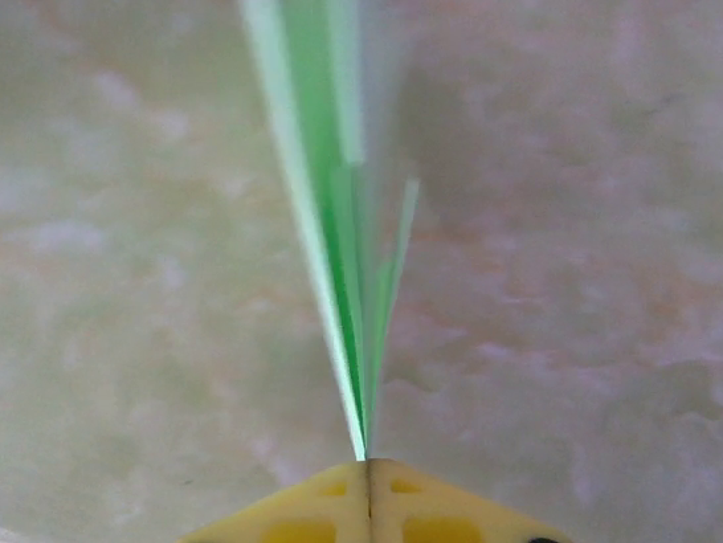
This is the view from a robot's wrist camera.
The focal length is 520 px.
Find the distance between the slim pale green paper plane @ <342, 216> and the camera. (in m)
The camera is 0.206 meters from the slim pale green paper plane @ <342, 216>.
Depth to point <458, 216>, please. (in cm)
It's about 22.0 centimeters away.
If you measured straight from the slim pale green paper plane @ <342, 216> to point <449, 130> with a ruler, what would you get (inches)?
Roughly 2.4 inches.
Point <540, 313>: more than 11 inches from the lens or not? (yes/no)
no
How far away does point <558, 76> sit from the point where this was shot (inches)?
9.6 inches, roughly.
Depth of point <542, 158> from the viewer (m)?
The camera is 0.237 meters from point <542, 158>.
